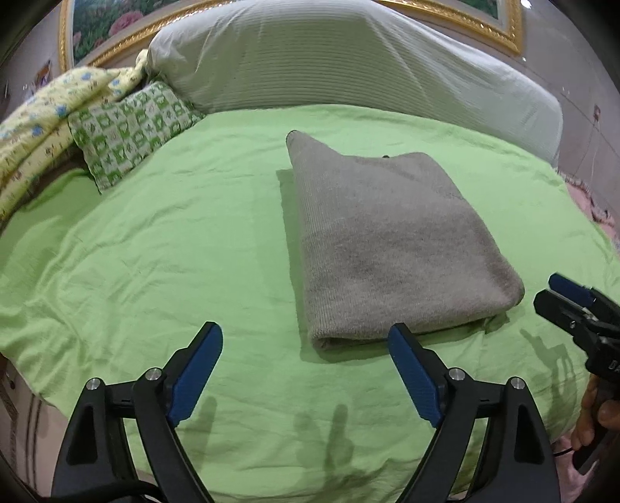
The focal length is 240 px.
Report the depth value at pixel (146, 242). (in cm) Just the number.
27.6
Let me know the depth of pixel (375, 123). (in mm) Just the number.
473
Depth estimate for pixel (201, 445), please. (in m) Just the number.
0.130
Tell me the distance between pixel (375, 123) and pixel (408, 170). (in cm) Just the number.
26.8
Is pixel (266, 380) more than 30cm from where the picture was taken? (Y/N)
N
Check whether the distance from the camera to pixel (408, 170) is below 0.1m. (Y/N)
N
